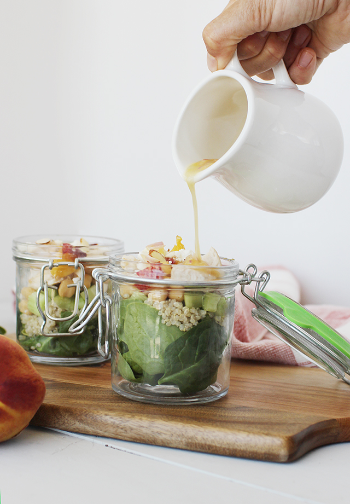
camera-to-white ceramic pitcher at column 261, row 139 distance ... 51 cm.
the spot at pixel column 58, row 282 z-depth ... 61 cm.
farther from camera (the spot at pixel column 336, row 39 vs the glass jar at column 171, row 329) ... The spot at pixel column 336, row 39.
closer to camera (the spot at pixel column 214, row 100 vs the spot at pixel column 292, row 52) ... The spot at pixel column 214, row 100.
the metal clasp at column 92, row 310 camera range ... 57 cm.
